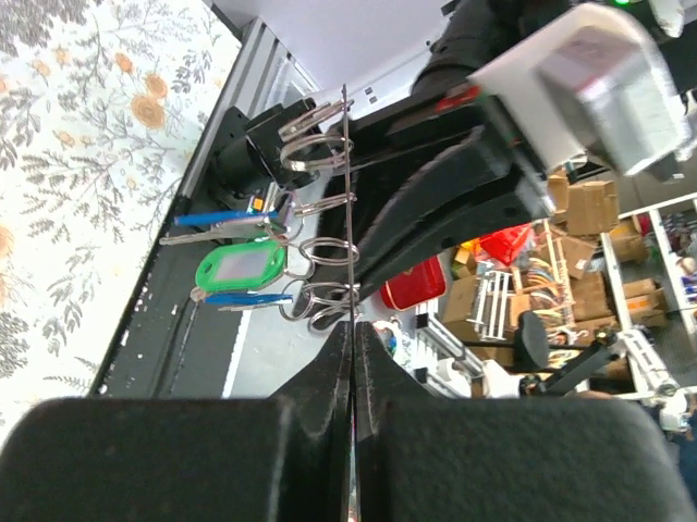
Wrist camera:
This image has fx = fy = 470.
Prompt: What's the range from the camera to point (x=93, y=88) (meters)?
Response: Approx. 0.476 m

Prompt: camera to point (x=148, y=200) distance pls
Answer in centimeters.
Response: Approx. 49.2 cm

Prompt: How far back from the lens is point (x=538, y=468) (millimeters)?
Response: Approx. 30 mm

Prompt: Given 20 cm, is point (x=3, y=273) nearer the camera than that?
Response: No

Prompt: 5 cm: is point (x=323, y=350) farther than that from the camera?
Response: Yes

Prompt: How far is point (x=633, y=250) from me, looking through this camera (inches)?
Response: Approx. 154.7 in

